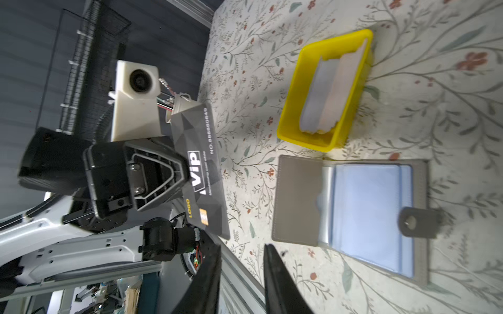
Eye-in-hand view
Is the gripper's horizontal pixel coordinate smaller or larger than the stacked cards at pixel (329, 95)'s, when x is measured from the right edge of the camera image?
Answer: larger
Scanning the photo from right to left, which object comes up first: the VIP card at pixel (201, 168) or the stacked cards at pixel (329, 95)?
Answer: the stacked cards
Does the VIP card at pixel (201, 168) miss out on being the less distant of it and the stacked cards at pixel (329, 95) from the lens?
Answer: no
